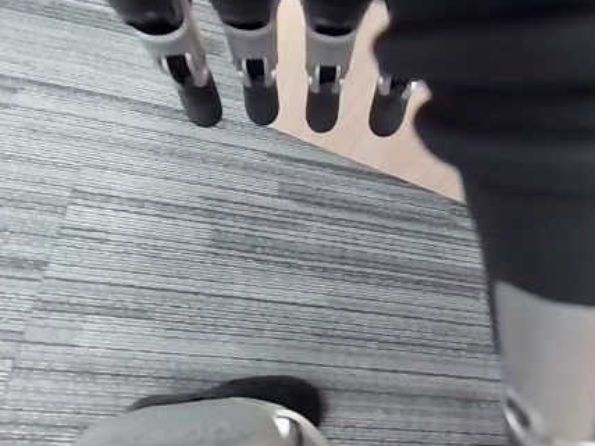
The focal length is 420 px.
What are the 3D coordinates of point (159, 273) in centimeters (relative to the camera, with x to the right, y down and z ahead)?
(-14.9, 5.3, 47.1)

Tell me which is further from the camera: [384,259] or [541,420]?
[384,259]

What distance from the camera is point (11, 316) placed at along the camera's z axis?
43.4 centimetres

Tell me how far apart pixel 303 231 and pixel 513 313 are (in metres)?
0.45

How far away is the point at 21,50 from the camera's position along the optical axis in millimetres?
531

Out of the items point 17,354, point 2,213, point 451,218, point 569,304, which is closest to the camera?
point 569,304

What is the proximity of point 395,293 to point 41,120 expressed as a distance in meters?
0.47

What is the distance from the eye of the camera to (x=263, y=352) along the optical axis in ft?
1.52

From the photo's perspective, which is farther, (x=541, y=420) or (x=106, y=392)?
(x=106, y=392)

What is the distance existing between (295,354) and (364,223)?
18.1cm

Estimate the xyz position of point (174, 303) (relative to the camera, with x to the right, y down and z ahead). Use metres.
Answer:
(-0.130, 0.085, 0.464)

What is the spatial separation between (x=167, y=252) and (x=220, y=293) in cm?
7.5

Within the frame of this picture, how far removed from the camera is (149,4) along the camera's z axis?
0.08 metres

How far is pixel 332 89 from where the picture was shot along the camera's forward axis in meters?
0.15

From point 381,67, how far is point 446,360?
19.86 inches

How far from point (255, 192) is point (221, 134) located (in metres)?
0.09

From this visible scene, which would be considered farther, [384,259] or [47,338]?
[384,259]

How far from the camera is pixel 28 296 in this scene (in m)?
0.44

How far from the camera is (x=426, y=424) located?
472 mm

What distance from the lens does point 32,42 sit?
1.763ft

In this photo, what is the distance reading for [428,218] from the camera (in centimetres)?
55.4

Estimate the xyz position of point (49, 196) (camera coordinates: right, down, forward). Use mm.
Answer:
(-270, -30, 477)

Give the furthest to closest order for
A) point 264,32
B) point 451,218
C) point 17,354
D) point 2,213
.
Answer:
point 451,218, point 2,213, point 17,354, point 264,32
